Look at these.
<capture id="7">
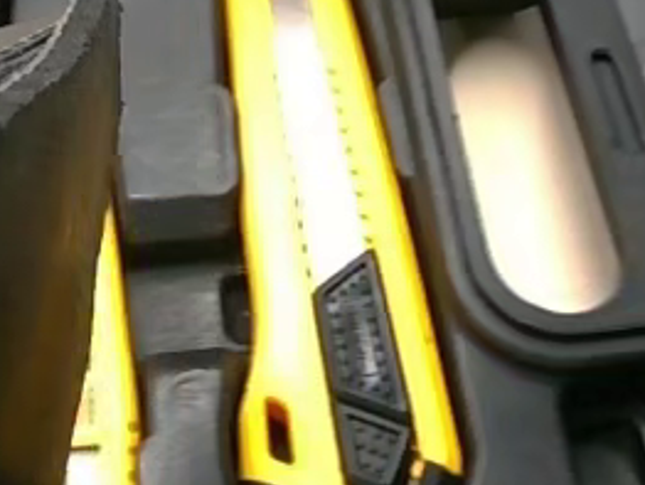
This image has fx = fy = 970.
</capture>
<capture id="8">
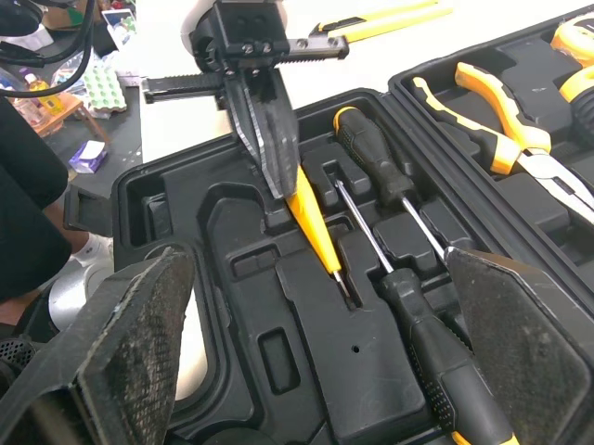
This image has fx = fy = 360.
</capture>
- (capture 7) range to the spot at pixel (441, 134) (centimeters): 20.1
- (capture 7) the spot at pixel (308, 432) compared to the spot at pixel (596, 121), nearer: spot at pixel (308, 432)
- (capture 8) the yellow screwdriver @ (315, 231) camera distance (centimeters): 19.7
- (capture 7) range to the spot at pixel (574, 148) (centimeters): 21.0
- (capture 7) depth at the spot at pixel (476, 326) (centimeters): 18.3
